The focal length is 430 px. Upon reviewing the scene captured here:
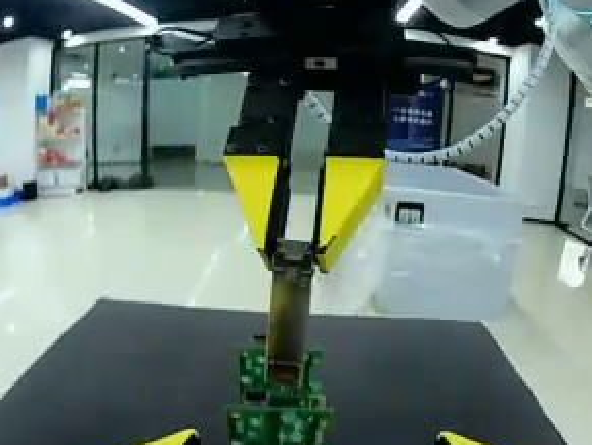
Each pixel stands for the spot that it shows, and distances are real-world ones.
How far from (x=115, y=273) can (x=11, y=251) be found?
132.1cm

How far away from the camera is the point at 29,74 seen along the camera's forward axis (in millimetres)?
4955

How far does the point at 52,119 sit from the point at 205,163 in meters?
2.38

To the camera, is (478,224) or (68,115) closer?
(478,224)

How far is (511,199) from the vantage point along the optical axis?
2.32 metres

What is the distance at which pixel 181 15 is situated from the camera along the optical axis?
5.05 metres

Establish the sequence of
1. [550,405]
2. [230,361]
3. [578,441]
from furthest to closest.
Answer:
[550,405] → [578,441] → [230,361]

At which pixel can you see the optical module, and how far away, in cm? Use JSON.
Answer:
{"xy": [283, 318], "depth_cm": 15.2}

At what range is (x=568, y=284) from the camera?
10.244 ft

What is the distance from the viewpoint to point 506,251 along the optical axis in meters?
2.35

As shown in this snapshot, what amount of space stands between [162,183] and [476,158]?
13.501 feet

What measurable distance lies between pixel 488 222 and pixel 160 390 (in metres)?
2.25

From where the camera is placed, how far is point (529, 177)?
16.256 ft

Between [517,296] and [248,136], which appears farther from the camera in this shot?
[517,296]

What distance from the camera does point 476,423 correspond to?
435mm

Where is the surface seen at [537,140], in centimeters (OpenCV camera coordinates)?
(305.8, -114.2, 486.5)

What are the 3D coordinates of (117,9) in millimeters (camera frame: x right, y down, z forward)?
(-2139, -2588, 4402)

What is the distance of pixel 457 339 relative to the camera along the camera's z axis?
646 mm
